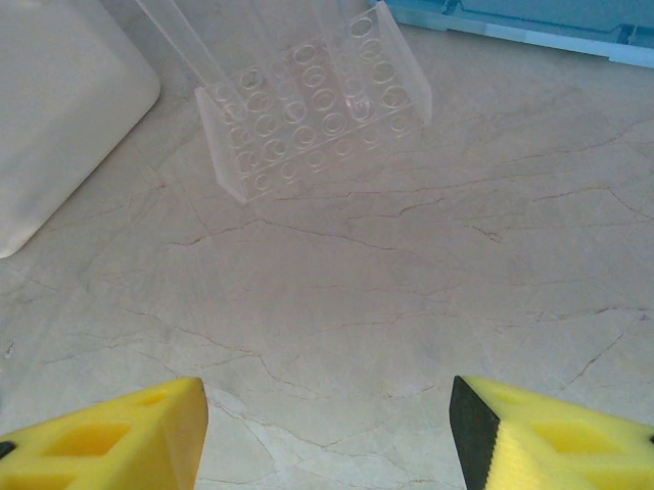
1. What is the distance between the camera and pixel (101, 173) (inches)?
It's about 12.1 inches away.
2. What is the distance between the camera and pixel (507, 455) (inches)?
It's about 2.6 inches away.
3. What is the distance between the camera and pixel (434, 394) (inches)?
It's about 8.2 inches away.
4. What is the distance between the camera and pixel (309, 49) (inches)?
It's about 11.5 inches away.
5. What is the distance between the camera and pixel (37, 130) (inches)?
It's about 10.0 inches away.
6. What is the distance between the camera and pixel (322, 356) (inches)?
It's about 9.0 inches away.
